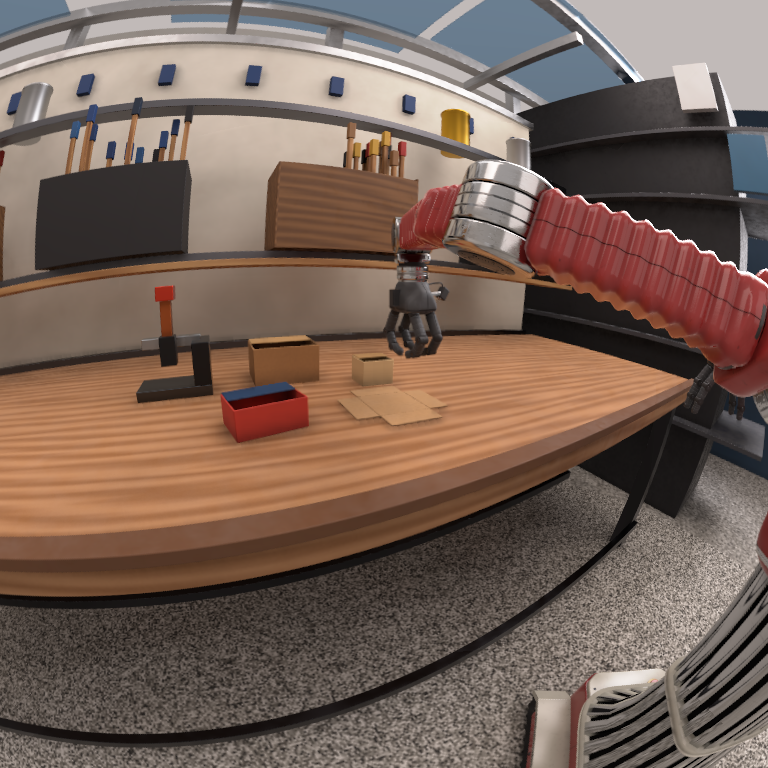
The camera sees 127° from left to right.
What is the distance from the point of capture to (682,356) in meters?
1.372

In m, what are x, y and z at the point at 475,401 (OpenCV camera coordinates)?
(0.201, 0.038, 0.742)

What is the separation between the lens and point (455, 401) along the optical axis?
73.7cm

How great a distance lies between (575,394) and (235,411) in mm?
803

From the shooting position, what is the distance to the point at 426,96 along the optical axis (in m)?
1.349

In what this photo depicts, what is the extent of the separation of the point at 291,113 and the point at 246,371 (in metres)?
0.892

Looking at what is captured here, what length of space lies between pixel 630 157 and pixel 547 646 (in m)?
2.488

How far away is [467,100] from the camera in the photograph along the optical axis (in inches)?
57.07

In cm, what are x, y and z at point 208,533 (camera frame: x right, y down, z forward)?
(-17.6, 15.0, 29.4)

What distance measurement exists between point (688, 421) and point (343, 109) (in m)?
2.332

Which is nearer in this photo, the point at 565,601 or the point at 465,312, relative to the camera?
the point at 565,601

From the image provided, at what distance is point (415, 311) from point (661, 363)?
173.9 centimetres

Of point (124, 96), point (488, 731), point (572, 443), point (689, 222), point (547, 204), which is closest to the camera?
point (547, 204)

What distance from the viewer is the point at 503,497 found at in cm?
50.2

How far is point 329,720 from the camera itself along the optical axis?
63.6 centimetres

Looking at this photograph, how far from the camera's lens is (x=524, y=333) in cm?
208.7

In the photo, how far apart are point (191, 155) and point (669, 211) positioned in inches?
92.34

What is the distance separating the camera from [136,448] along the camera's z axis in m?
0.448

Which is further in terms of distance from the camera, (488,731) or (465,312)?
(465,312)

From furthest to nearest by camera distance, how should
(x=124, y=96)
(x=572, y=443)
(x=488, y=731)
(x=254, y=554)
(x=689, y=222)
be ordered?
(x=689, y=222) → (x=124, y=96) → (x=488, y=731) → (x=572, y=443) → (x=254, y=554)

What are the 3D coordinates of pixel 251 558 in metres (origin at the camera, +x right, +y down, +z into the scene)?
(-0.145, 0.190, 0.326)

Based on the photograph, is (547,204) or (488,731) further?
(488,731)

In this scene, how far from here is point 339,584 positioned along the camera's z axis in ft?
3.869
